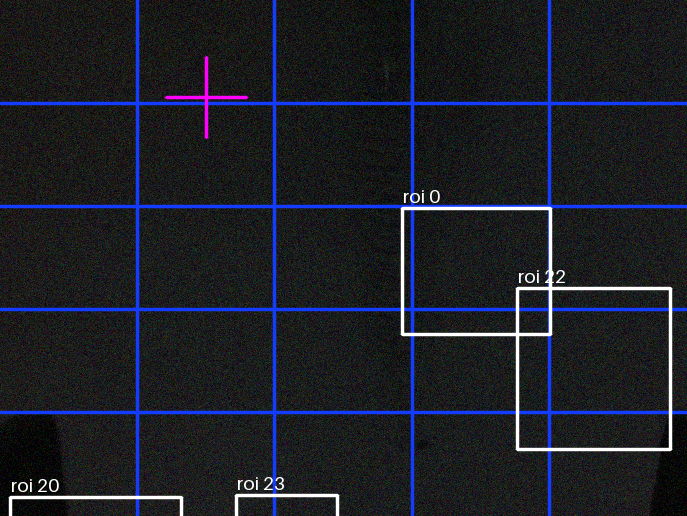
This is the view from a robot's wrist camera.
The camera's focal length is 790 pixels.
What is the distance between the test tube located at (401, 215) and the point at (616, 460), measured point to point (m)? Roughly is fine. 0.09 m.
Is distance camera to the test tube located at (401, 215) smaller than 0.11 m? No.
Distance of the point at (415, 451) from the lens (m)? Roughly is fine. 0.21 m.
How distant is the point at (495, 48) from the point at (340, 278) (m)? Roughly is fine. 0.06 m.
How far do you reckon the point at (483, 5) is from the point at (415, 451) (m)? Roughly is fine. 0.11 m.
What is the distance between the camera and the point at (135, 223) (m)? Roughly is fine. 0.19 m.
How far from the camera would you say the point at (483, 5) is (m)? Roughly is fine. 0.18 m.
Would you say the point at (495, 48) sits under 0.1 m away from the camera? No.
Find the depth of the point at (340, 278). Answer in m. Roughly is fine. 0.19 m.
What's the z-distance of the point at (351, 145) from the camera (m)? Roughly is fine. 0.19 m.
